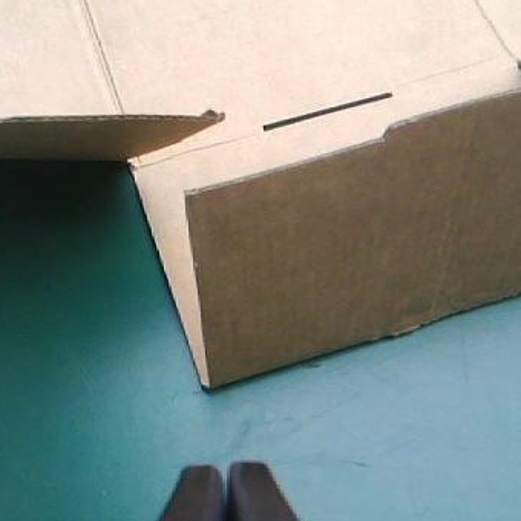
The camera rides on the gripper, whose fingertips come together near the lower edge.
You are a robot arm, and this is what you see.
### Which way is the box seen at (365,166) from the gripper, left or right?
Right

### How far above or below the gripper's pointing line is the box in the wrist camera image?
3.8 cm up

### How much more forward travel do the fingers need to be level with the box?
10.6 cm

